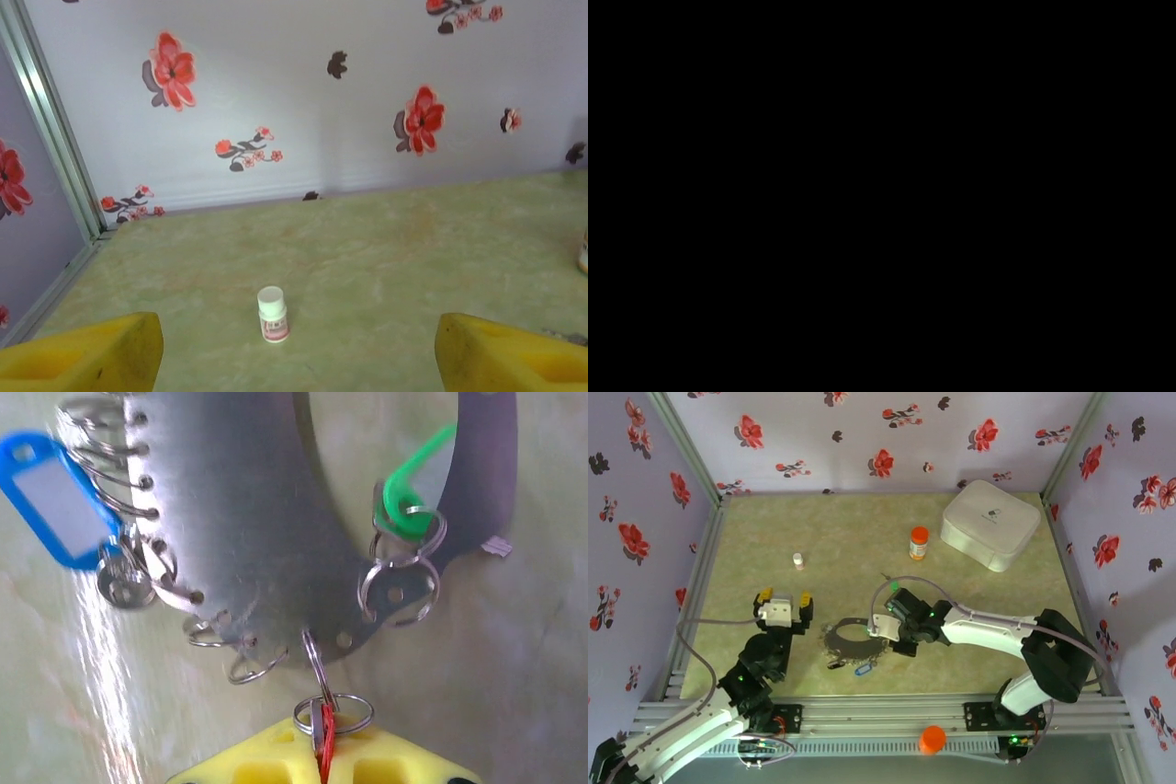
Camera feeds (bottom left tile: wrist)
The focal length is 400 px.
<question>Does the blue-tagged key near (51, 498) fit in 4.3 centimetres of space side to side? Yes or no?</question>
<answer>Yes</answer>
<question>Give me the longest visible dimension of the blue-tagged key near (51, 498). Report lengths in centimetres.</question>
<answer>4.5 centimetres</answer>
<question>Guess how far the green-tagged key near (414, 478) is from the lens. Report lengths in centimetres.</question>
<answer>13.7 centimetres</answer>
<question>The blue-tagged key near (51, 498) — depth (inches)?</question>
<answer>4.9 inches</answer>
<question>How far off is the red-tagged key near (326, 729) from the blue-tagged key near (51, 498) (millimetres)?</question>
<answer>110 millimetres</answer>
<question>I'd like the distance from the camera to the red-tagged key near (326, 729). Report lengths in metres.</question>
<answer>0.081 metres</answer>
